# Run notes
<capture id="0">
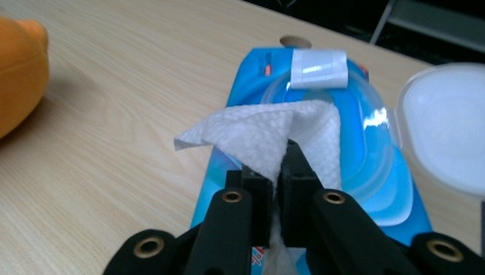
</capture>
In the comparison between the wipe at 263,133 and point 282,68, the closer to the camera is the wipe at 263,133.
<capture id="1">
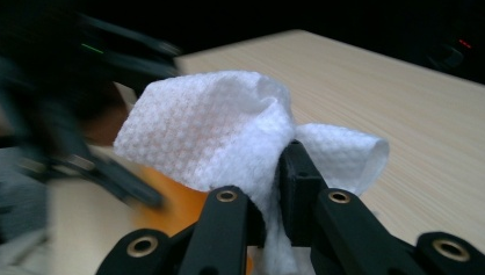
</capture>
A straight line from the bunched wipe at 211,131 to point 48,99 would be 12 cm long.
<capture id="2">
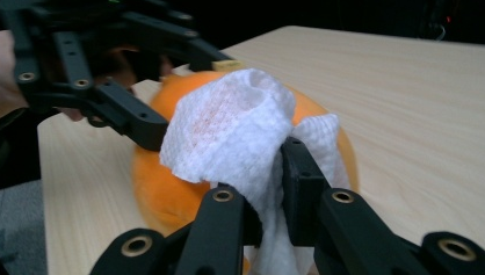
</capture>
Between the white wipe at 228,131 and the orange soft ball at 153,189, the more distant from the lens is the orange soft ball.
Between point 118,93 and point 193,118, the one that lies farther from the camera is point 118,93.
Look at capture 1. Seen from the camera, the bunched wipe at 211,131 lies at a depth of 9 cm.
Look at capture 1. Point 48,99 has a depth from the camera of 14 cm.
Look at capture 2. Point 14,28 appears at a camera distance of 13 cm.
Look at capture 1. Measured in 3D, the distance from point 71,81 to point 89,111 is 3 cm.
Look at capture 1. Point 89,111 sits 18 cm from the camera.
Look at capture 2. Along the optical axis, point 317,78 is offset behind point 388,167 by 17 cm.
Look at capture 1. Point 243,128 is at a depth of 9 cm.
